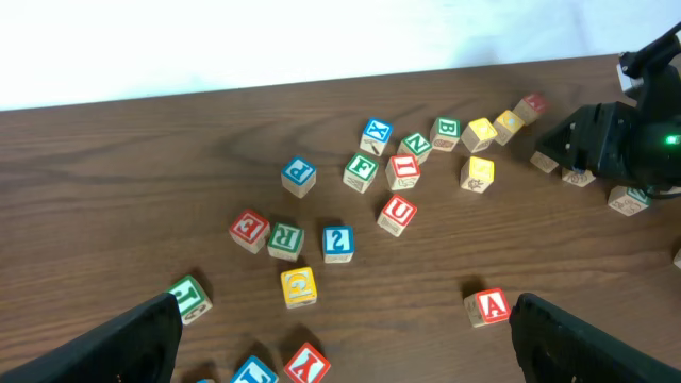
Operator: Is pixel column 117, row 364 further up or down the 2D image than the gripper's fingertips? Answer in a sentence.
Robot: In the 2D image, pixel column 117, row 364 appears further down.
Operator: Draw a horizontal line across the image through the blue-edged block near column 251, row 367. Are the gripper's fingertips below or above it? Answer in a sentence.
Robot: The gripper's fingertips appear above the blue-edged block near column 251, row 367 in the image.
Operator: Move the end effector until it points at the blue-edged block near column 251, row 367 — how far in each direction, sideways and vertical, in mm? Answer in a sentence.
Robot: For the TCP to aim directly at the blue-edged block near column 251, row 367, the required in-plane correction is 77 millimeters left and 190 millimeters down.
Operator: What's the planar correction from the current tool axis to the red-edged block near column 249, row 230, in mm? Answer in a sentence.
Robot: In gripper coordinates, pointing the fingers straight at the red-edged block near column 249, row 230 calls for a shift of 94 millimeters left and 117 millimeters down.
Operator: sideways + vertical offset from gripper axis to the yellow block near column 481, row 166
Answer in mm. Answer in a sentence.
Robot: Aligning the claw with the yellow block near column 481, row 166 in gripper coordinates takes 167 millimeters right and 84 millimeters down.
